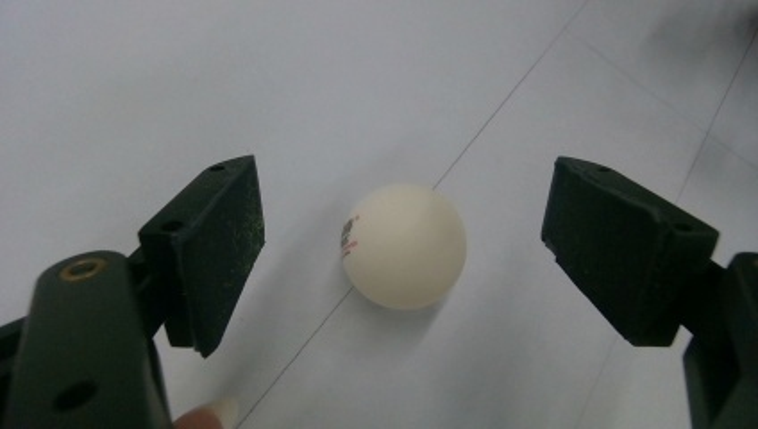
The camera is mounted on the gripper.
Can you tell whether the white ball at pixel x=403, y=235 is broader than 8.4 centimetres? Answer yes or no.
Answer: no
